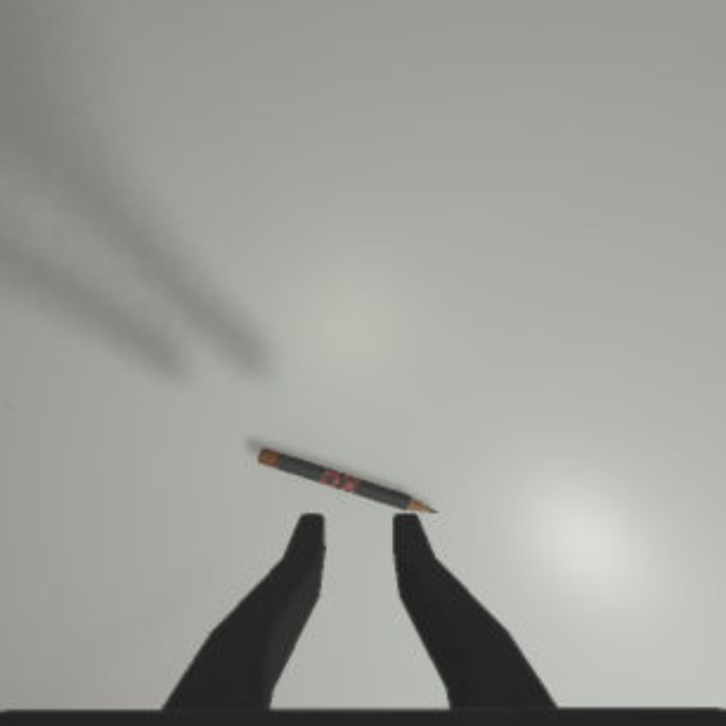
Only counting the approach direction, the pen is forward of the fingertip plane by 5 cm.
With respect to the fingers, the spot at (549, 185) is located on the right.
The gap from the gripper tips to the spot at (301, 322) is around 9 cm.
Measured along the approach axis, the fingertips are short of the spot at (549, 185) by 6 cm.
